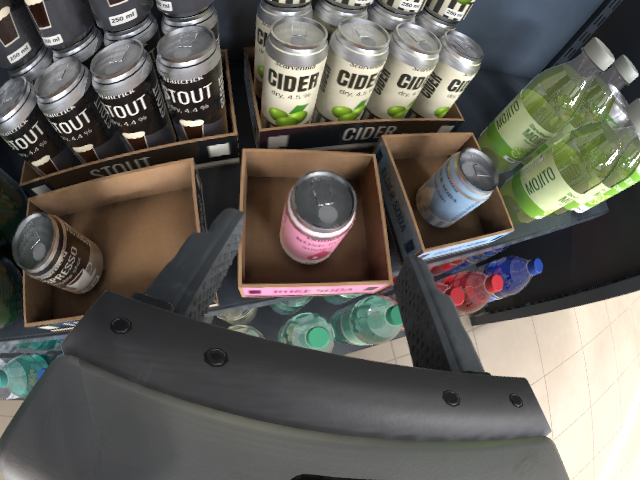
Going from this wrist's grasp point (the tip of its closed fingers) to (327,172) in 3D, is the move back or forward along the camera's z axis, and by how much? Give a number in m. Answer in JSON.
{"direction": "forward", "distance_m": 0.077}

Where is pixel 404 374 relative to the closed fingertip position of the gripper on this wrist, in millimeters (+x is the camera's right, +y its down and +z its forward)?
(17, 24, -88)

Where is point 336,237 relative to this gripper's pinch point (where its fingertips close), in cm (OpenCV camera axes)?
(1.0, -0.7, 7.7)

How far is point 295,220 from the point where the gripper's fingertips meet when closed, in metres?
0.07

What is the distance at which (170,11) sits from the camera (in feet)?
0.63

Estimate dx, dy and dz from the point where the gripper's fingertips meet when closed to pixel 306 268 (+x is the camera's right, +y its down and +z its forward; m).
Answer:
(-0.014, 0.021, 0.145)

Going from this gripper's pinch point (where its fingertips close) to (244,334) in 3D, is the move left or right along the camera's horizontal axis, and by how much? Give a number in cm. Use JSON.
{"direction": "left", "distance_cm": 1.7}

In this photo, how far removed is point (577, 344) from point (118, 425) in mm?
1567

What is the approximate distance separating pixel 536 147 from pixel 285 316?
2.033ft

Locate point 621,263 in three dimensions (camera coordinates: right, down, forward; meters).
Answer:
(0.638, 0.050, 0.464)

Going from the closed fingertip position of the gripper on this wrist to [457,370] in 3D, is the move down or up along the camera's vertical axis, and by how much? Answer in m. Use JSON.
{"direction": "down", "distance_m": 0.035}

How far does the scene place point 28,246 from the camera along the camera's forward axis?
173mm

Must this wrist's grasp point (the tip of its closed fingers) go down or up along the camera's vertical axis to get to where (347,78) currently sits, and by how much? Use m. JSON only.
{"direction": "up", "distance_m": 0.147}

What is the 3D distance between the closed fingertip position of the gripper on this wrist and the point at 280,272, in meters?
0.15

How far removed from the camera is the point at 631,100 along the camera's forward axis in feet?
1.20

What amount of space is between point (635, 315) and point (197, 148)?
7.096 ft

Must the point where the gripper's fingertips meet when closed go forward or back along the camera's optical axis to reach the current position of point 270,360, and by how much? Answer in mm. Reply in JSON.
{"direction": "back", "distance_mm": 93}

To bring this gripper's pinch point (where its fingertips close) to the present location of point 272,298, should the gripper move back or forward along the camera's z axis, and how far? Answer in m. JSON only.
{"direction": "forward", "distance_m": 0.132}

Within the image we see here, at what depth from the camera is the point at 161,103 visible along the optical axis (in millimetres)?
243

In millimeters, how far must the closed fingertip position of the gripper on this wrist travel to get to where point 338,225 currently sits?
68
